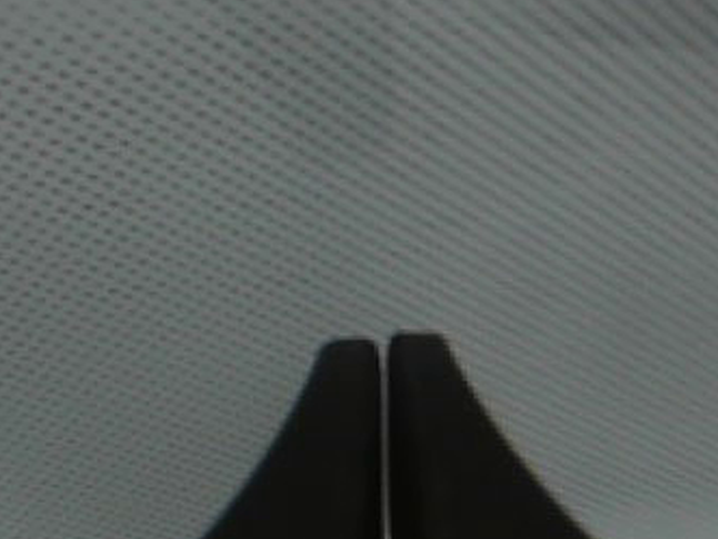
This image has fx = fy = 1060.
Estimate the distance between the camera and the spot at <407, 267>. 8.1 in
Checking: how far is the spot at <362, 187> from my camera right now? 7.6 in
how far the spot at <357, 475> from the spot at <416, 263> 4.5 in
closer to camera: the spot at <357, 475> or the spot at <416, 263>? The spot at <357, 475>
Under 15 in from the camera, the spot at <388, 288>? Yes
